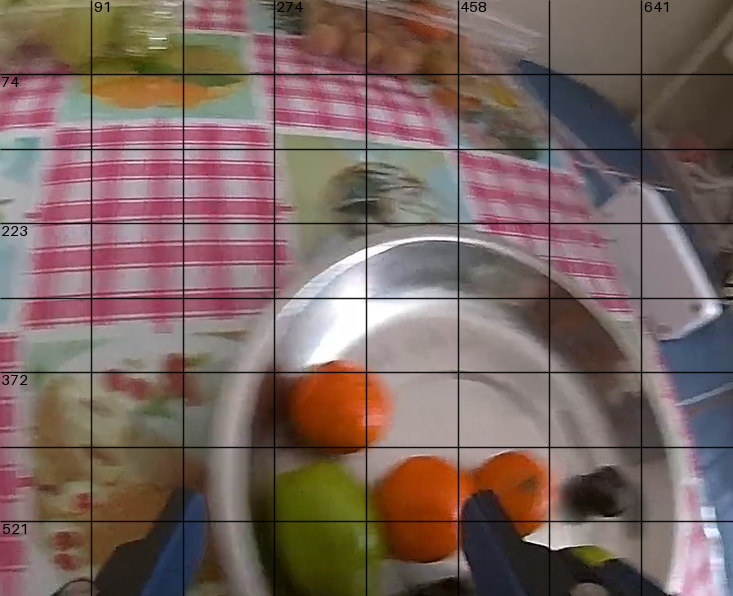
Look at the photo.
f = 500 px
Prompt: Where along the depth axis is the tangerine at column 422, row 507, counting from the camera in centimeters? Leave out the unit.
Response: 15.4

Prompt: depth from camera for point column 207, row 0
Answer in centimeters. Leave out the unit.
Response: 33.7

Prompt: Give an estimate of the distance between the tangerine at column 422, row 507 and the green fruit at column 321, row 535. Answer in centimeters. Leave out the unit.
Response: 3.5

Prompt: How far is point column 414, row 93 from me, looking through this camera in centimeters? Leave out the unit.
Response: 34.8

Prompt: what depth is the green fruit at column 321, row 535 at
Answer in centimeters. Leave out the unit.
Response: 14.3

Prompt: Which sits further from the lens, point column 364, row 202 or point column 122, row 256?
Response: point column 364, row 202

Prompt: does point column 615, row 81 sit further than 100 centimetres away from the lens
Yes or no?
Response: no

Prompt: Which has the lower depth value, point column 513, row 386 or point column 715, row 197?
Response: point column 513, row 386

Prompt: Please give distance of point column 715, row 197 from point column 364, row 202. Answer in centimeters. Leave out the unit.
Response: 49.6

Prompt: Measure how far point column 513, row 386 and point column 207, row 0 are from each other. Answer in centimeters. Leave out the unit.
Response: 36.4

